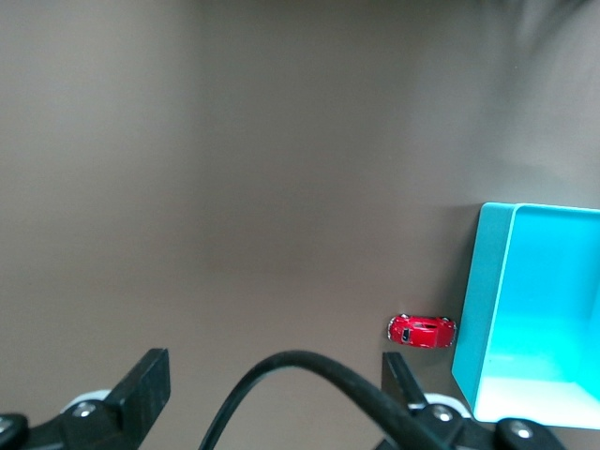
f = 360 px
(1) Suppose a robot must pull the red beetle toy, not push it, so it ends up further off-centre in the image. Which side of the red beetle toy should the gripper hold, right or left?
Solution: Right.
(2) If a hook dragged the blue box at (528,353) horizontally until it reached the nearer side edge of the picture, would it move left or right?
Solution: Right.
